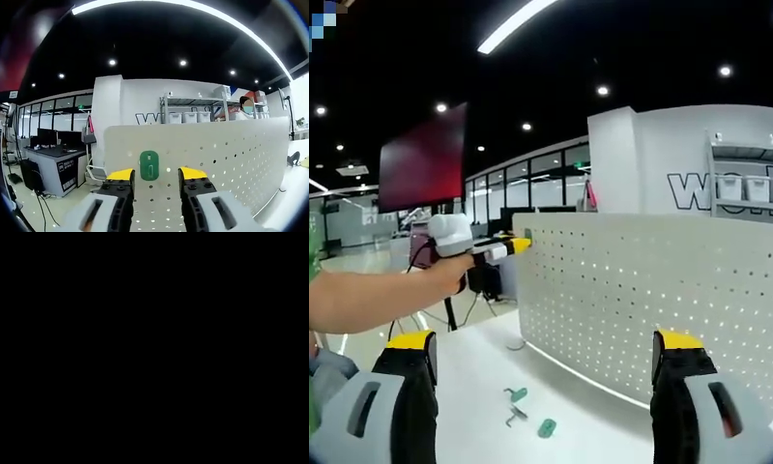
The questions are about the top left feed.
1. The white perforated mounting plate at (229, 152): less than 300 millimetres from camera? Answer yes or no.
Yes
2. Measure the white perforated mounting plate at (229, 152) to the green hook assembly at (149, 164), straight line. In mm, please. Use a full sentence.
As the crow flies, the white perforated mounting plate at (229, 152) to the green hook assembly at (149, 164) is 137 millimetres.
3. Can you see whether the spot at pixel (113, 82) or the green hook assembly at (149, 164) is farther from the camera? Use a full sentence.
Comparing the green hook assembly at (149, 164) and the spot at pixel (113, 82), the more distant object is the spot at pixel (113, 82).
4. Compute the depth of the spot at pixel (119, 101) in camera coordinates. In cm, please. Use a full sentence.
The distance from the camera to the spot at pixel (119, 101) is 234.5 centimetres.
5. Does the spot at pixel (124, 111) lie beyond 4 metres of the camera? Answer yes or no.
No
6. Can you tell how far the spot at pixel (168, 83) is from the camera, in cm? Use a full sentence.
The spot at pixel (168, 83) is at a depth of 284.4 centimetres.
